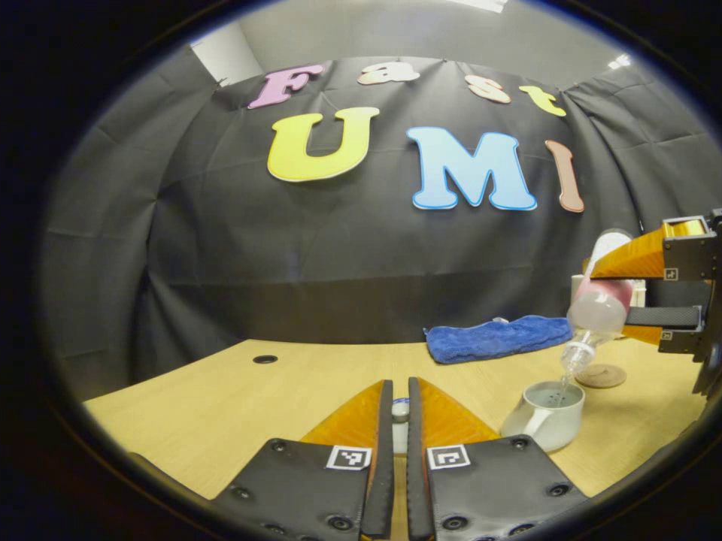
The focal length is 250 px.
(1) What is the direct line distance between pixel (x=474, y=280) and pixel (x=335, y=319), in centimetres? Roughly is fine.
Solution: About 40 cm.
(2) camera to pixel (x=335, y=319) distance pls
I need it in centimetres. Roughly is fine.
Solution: About 63 cm.
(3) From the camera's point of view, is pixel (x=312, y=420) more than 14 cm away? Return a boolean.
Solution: True
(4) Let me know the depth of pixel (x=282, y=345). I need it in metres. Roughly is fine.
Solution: About 0.62 m.
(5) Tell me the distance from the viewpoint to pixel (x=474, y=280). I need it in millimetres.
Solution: About 601 mm.
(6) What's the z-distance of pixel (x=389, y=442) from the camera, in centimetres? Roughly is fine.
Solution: About 7 cm.
